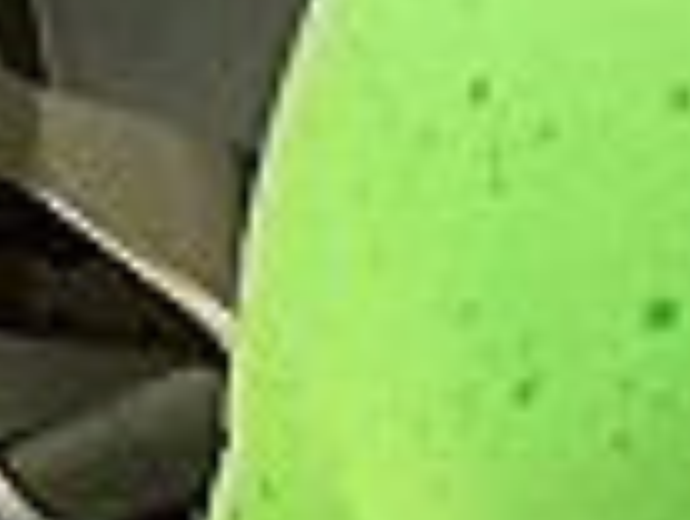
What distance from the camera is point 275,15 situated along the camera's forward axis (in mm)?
438

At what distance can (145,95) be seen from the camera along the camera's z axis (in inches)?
18.61

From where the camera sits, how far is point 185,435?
32.6cm

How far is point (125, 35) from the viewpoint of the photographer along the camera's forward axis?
1.586 ft

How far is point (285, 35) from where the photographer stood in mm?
435

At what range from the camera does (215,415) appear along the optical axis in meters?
0.319

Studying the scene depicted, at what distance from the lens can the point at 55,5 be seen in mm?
512

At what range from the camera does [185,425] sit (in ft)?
1.064

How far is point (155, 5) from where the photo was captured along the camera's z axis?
1.558 feet
